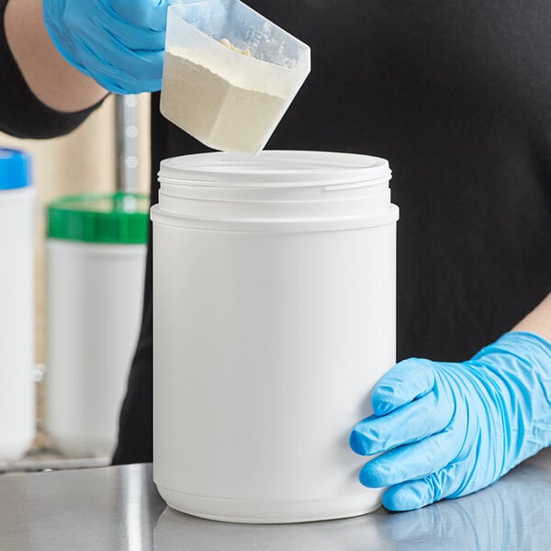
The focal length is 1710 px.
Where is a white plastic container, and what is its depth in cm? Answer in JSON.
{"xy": [270, 331], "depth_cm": 80.8}
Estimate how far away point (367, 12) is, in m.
1.075
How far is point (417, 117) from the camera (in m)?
1.078
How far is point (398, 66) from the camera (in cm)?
107.7
